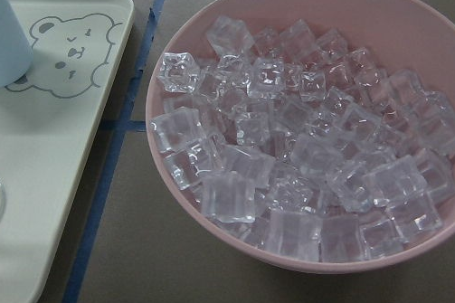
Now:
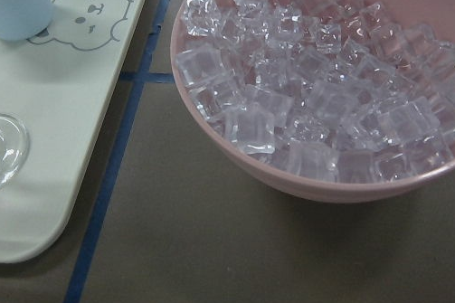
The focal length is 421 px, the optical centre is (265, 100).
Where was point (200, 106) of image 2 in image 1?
[177, 170]
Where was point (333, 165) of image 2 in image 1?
[316, 234]
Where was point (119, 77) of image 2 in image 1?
[99, 126]
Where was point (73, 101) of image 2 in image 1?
[51, 153]
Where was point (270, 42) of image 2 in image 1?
[252, 93]
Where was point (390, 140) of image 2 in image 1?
[376, 200]
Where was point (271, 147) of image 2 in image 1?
[251, 218]
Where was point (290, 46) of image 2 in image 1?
[273, 96]
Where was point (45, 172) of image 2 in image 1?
[21, 232]
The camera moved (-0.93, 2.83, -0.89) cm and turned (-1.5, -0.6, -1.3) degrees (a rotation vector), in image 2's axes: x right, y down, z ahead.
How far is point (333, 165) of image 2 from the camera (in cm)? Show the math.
Match in image 1: (316, 234)
Lens distortion: small
Corrected for the turn = (316, 234) rotated by (1.5, 0.6, 1.3) degrees = (317, 223)
Parallax in y = 223 - 165 = 58 px
Pixels from centre = 223 - 100 = 123 px
Depth = (focal length * move down - pixels from centre * move ahead) / parallax = (421 * 2.83 - 123 * (-0.89)) / 58 = (1191.43 - (-109.47)) / 58 = 1300.9 / 58 = 22.4 cm
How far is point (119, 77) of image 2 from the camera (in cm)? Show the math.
Match in image 1: (99, 126)
Lens distortion: small
Corrected for the turn = (99, 126) rotated by (1.5, 0.6, 1.3) degrees = (104, 111)
Parallax in y = 111 - 77 = 34 px
Pixels from centre = 111 - 100 = 11 px
Depth = (focal length * move down - pixels from centre * move ahead) / parallax = (421 * 2.83 - 11 * (-0.89)) / 34 = (1191.43 - (-9.79)) / 34 = 1201.22 / 34 = 35.3 cm
